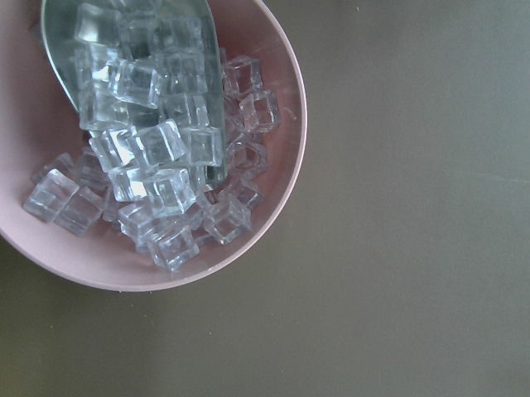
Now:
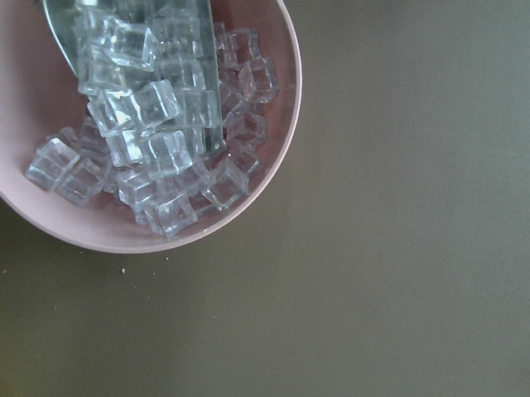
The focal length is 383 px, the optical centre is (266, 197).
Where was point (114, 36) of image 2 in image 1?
[118, 75]
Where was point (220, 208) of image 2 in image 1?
[222, 242]
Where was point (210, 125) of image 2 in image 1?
[215, 163]
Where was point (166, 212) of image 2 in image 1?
[169, 245]
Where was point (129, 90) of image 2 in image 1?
[133, 128]
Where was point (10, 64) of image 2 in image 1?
[4, 91]
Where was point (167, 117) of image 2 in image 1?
[173, 158]
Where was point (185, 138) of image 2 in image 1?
[189, 174]
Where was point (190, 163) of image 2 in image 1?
[194, 199]
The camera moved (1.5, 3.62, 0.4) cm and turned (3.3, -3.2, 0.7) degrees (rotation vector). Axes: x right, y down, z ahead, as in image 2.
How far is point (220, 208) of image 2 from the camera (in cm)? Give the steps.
In image 1: (222, 242)
Lens distortion: small
With the camera's turn undone = (222, 242) rotated by (-3.3, 3.2, -0.7) degrees = (244, 265)
Parallax in y = 265 - 208 = 57 px
Pixels from centre = 265 - 197 = 68 px
Depth = (focal length * move down - pixels from centre * move ahead) / parallax = (383 * 3.62 - 68 * 0.4) / 57 = (1386.46 - 27.2) / 57 = 1359.26 / 57 = 23.8 cm
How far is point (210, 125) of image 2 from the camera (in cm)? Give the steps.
In image 1: (215, 163)
Lens distortion: small
With the camera's turn undone = (215, 163) rotated by (-3.3, 3.2, -0.7) degrees = (236, 186)
Parallax in y = 186 - 125 = 61 px
Pixels from centre = 186 - 197 = -11 px
Depth = (focal length * move down - pixels from centre * move ahead) / parallax = (383 * 3.62 - (-11) * 0.4) / 61 = (1386.46 - (-4.4)) / 61 = 1390.86 / 61 = 22.8 cm
